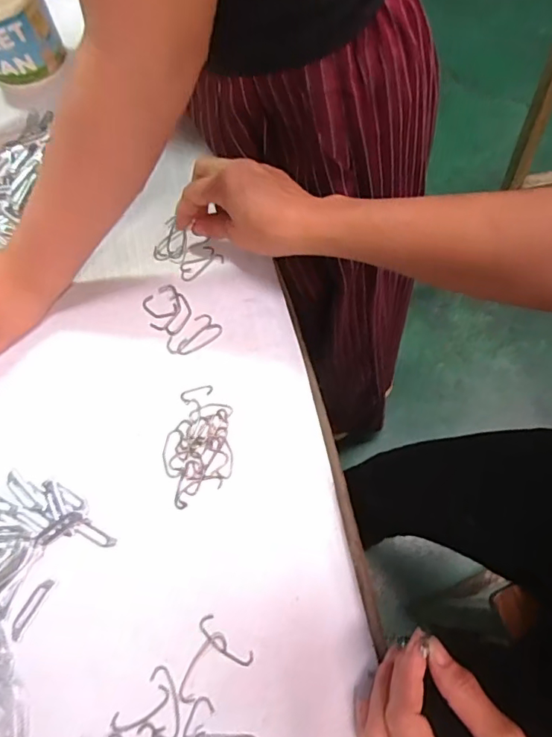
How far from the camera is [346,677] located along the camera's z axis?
0.989ft

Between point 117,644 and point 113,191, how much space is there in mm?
297

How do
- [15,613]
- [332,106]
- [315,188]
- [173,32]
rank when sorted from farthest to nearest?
[315,188] > [332,106] > [15,613] > [173,32]

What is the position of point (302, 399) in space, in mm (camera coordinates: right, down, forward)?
(22, 23, 384)

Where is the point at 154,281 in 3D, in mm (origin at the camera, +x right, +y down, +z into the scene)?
(-99, -74, 450)

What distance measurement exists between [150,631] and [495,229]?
0.34 meters

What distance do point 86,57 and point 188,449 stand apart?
0.811 feet

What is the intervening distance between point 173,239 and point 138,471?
0.20 m

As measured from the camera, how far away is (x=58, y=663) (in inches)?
13.28

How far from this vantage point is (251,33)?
363mm

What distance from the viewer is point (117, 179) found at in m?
0.36

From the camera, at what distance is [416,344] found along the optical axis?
1155 mm

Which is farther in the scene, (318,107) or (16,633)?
(318,107)

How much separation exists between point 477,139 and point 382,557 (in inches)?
42.73

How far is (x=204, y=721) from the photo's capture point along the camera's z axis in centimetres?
31.0

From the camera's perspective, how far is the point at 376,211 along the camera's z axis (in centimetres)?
35.3

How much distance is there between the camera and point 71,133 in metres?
0.33

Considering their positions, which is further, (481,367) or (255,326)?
(481,367)

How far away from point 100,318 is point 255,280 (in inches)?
5.10

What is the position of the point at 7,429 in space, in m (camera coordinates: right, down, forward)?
(-0.198, 0.046, 0.412)

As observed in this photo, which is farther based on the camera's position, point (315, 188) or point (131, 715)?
point (315, 188)

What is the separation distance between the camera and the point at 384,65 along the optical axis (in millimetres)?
380

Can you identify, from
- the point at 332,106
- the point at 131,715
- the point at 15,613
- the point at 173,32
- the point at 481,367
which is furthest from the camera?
the point at 481,367
